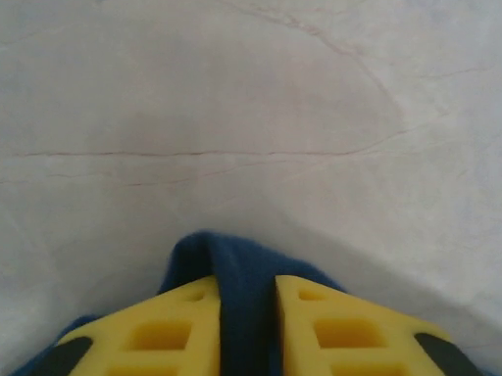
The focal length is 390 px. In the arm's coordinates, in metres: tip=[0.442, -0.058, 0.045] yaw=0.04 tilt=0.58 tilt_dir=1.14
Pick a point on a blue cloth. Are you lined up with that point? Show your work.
Blue cloth: at (241, 369)
Going straight down, the gripper lands at: (251, 296)
Error right in the picture ≈ -0.007 m
Error up in the picture ≈ -0.010 m
Picture right, in the arm's axes = (cos(yaw), sin(yaw)) = (cos(0.04), sin(0.04)) = (0.999, 0.040)
Picture up, in the arm's axes = (-sin(yaw), cos(yaw)) = (-0.040, 0.999)
Move = error right · picture right + error up · picture up = -0.007 · (0.999, 0.040) + (-0.010) · (-0.040, 0.999) = (-0.007, -0.010) m
Target = tip + move = (0.442, -0.058) + (-0.007, -0.010) = (0.435, -0.068) m
Length of the move = √((-0.007)² + (-0.010)²) = 0.012 m
Lined up (within 0.02 m)? 0.012 < 0.02, so yes
